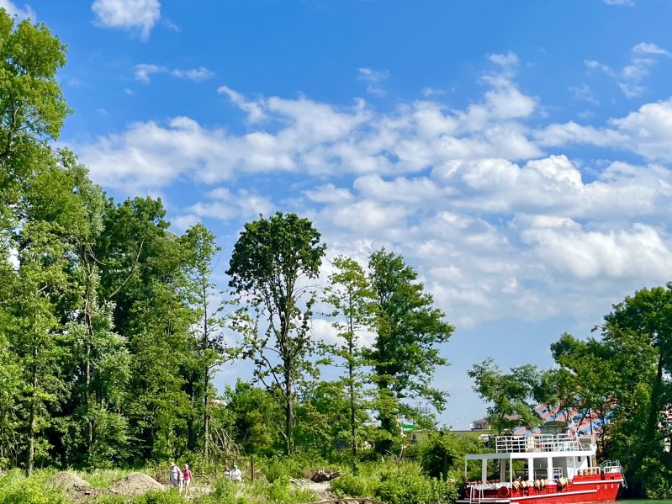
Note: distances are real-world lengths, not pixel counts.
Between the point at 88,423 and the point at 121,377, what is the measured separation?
296 cm

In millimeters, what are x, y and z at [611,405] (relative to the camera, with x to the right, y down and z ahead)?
(20329, 11580, 67604)

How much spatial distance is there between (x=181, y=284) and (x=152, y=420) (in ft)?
29.0

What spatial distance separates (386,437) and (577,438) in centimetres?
1123

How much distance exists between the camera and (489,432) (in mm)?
69308

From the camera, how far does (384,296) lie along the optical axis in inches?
2374

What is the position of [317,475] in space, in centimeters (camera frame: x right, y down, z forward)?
(-98, 1204, 4633)

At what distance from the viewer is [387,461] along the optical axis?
50828mm

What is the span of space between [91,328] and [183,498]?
1397cm

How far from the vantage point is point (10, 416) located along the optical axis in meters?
38.6

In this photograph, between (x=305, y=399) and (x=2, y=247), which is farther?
(x=305, y=399)

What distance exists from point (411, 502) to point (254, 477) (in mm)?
8904

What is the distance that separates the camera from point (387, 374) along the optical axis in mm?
57754

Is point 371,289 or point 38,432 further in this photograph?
point 371,289

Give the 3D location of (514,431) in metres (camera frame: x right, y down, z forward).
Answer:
(11.03, 11.26, 55.59)

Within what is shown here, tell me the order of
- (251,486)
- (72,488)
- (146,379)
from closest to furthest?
(72,488)
(251,486)
(146,379)

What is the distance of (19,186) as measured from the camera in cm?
3822

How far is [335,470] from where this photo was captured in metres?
47.0

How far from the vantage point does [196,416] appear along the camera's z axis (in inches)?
1957

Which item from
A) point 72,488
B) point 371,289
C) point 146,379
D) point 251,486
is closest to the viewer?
point 72,488

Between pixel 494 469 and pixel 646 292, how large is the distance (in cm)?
2433

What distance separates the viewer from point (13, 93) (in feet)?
121

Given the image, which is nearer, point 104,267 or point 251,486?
point 251,486
